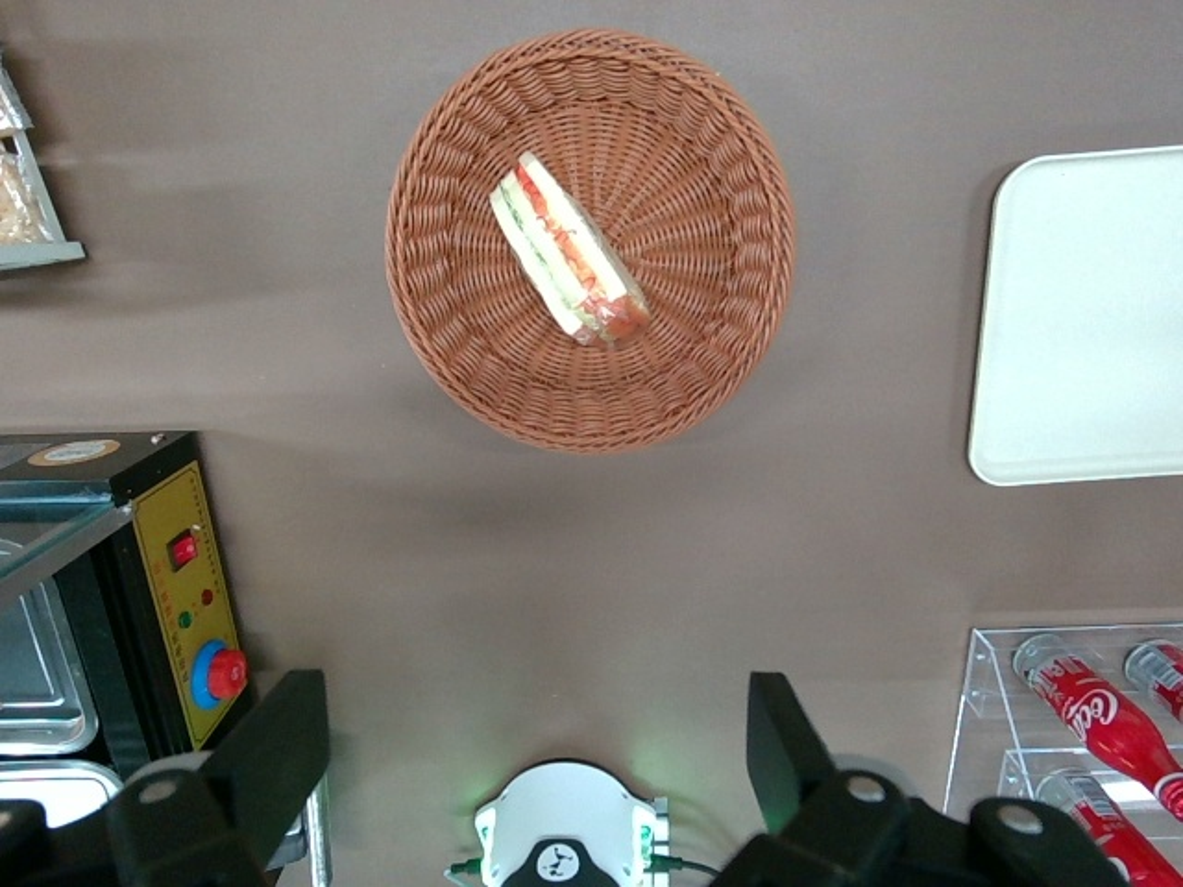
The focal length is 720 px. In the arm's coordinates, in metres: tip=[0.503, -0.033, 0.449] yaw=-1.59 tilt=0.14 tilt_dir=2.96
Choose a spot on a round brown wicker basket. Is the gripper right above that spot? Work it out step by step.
Round brown wicker basket: at (714, 352)
Spot straight below the gripper: (590, 354)
Error right in the image ≈ 0.097 m
Error up in the image ≈ 0.005 m
Image right, in the arm's axes = (cos(yaw), sin(yaw)) = (cos(-1.59), sin(-1.59)) = (-0.019, -1.000)
Image up, in the arm's axes = (-sin(yaw), cos(yaw)) = (1.000, -0.019)
Move = error right × image right + error up × image up = 0.097 × (-0.019, -1.000) + 0.005 × (1.000, -0.019) = (0.003, -0.097) m
New position = tip + move = (0.503, -0.033) + (0.003, -0.097) = (0.506, -0.130) m
Length of the move = √(0.003² + (-0.097)²) = 0.097 m
Lined up (within 0.02 m)? 0.097 ≥ 0.02, so no
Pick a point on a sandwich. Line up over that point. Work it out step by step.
Sandwich: at (566, 250)
Spot straight below the gripper: (590, 354)
Error right in the image ≈ -0.013 m
Error up in the image ≈ 0.084 m
Image right, in the arm's axes = (cos(yaw), sin(yaw)) = (cos(-1.59), sin(-1.59)) = (-0.019, -1.000)
Image up, in the arm's axes = (-sin(yaw), cos(yaw)) = (1.000, -0.019)
Move = error right × image right + error up × image up = -0.013 × (-0.019, -1.000) + 0.084 × (1.000, -0.019) = (0.084, 0.011) m
New position = tip + move = (0.503, -0.033) + (0.084, 0.011) = (0.587, -0.022) m
Length of the move = √(0.084² + 0.011²) = 0.085 m
Lined up before moving (within 0.02 m)? 0.085 ≥ 0.02, so no
